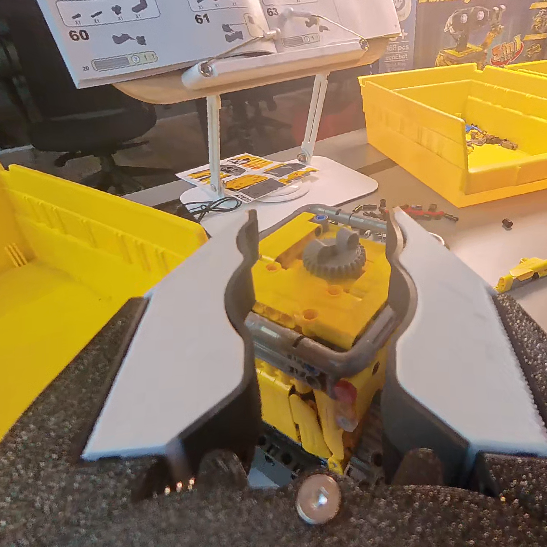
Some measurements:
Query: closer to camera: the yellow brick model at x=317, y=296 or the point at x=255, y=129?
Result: The yellow brick model at x=317, y=296
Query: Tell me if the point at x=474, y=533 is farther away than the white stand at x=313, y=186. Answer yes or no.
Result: No
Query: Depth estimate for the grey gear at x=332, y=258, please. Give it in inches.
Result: About 7 in
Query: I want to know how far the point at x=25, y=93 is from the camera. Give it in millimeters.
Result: About 2062 mm
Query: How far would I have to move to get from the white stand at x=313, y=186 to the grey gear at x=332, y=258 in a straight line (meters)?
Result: About 0.35 m
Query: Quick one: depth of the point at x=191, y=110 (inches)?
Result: About 125 in
